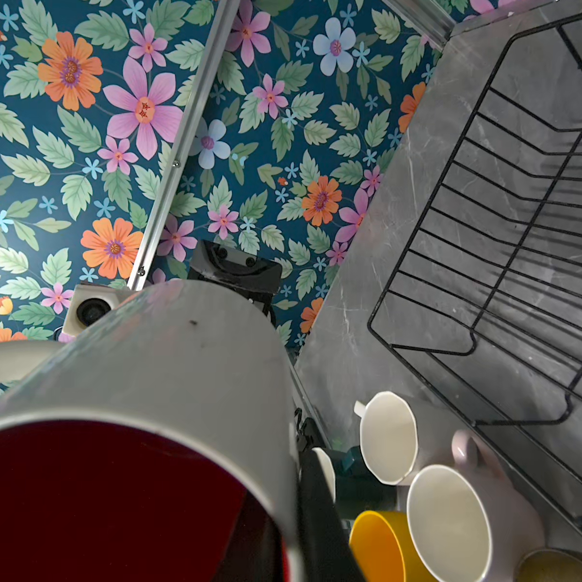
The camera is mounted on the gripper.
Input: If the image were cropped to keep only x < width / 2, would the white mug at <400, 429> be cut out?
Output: yes
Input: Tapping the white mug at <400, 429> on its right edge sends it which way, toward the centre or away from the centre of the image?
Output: toward the centre
